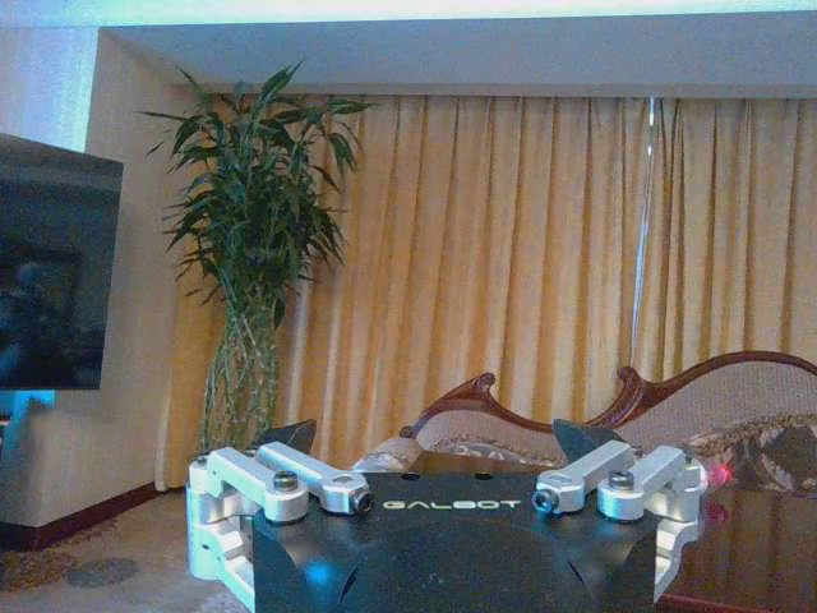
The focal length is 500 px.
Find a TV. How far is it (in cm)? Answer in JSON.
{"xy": [58, 192], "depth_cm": 193.4}
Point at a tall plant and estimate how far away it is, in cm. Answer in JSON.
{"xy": [250, 220], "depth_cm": 200.6}
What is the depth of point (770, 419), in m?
1.693
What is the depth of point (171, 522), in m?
2.481
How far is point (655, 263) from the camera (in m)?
2.501
